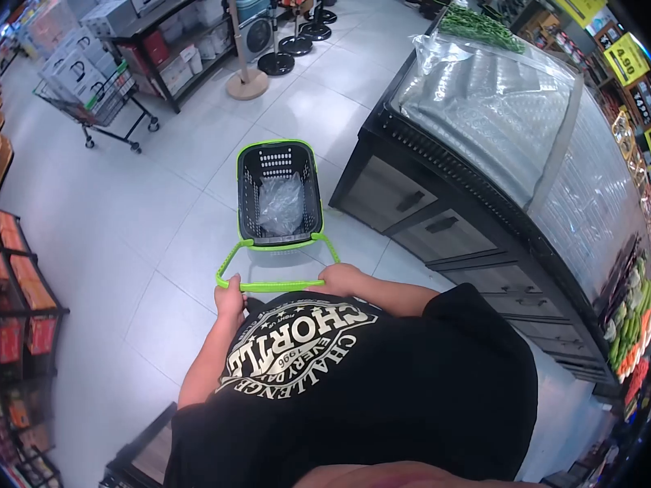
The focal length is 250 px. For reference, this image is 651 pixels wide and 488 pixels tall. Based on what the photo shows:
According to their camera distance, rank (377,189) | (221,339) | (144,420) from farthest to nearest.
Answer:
(144,420) > (377,189) > (221,339)

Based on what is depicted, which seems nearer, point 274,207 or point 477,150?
point 477,150

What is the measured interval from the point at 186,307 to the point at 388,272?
4.150ft

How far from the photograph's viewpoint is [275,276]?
4.681 feet

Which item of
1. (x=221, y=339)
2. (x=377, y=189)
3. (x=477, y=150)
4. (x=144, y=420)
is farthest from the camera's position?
(x=144, y=420)

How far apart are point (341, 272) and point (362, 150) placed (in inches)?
19.00

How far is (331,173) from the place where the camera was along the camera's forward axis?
1.53 meters

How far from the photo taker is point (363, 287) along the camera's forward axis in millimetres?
526

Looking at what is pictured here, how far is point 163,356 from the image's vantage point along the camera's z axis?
1.25 metres

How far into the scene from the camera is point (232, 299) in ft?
1.75

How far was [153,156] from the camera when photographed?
52.68 inches

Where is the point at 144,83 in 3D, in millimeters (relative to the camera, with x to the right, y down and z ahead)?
(-1212, -1101, 1103)

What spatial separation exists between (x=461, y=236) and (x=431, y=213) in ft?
0.58

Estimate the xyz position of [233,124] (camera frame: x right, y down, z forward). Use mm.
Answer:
(-633, -833, 1519)

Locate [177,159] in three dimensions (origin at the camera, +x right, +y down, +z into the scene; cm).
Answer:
(-99.4, -57.1, 140.9)

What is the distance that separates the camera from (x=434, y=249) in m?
1.22

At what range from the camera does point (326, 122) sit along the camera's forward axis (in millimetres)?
1597

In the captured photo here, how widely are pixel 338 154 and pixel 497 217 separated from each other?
41.33 inches

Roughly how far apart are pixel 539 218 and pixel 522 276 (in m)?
0.41

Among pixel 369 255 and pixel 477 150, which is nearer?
pixel 477 150

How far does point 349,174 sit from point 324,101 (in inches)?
35.96

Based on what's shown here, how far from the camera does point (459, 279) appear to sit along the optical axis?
53.58 inches

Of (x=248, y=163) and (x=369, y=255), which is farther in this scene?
(x=369, y=255)
